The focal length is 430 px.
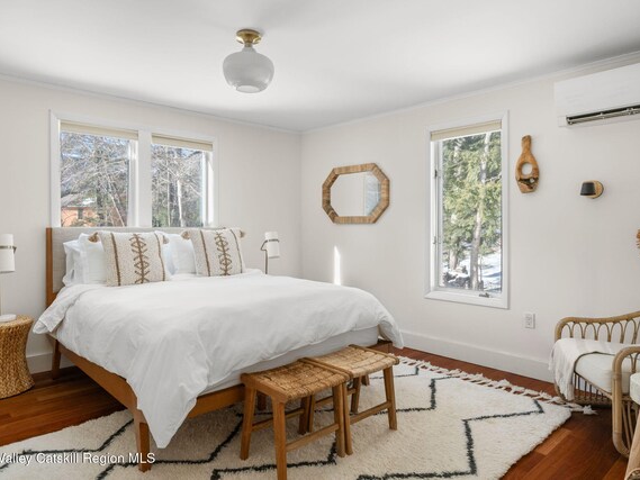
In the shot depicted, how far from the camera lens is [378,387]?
3275 millimetres

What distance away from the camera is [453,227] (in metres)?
4.18

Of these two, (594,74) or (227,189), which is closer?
(594,74)

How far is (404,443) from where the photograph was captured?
7.90 ft

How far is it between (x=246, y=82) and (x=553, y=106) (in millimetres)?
2383

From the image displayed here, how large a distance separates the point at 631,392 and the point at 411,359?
6.90 feet

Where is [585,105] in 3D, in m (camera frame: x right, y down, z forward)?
(1.81, -0.92, 3.03)

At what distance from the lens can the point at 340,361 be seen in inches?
98.9

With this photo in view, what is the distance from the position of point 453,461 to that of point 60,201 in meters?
3.52

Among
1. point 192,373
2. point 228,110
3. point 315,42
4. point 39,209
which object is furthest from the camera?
point 228,110

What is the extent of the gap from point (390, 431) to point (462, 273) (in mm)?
2016

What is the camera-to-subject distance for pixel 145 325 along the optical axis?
2.21 m

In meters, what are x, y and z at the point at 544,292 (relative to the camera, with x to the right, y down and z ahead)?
(1.77, 0.42, 3.49)

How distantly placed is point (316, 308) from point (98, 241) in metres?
1.94

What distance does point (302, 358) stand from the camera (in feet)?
8.54

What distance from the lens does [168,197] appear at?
434 centimetres

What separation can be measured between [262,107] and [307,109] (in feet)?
1.51

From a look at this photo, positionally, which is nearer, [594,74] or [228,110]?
[594,74]

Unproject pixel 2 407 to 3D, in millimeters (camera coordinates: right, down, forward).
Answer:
(-2118, 1119, 2827)

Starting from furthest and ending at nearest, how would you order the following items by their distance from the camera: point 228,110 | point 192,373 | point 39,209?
point 228,110 → point 39,209 → point 192,373

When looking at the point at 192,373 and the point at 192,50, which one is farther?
the point at 192,50

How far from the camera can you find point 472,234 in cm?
406

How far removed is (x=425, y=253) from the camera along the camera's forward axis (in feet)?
13.9
